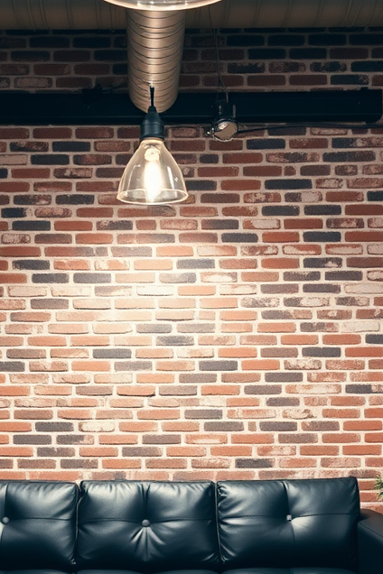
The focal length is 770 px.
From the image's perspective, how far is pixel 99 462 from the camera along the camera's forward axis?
455 centimetres

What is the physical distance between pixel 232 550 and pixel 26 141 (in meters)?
2.76

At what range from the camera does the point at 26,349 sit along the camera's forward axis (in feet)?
15.2

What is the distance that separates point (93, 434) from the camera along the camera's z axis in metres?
4.58

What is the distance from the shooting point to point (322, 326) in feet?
15.7

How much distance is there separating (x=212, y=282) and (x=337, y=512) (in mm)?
1688

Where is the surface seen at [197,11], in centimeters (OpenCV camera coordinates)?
(2, -132, 409)

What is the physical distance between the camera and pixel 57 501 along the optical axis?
11.7 ft

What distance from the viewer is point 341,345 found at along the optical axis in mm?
4773

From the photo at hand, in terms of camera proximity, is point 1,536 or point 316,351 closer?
point 1,536

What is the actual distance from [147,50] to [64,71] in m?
1.08

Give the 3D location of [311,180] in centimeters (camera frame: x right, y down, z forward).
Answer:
(71, -62, 492)

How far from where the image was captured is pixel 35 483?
3.63 meters

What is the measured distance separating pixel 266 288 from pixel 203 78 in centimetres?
131

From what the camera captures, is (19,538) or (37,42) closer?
(19,538)

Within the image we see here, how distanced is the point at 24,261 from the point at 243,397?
156 cm

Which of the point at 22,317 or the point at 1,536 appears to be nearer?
the point at 1,536

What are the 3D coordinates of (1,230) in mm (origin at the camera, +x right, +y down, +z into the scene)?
(-1155, -330, 4753)

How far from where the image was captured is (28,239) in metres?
4.75

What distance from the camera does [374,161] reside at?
16.3ft

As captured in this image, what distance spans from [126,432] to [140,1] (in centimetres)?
333
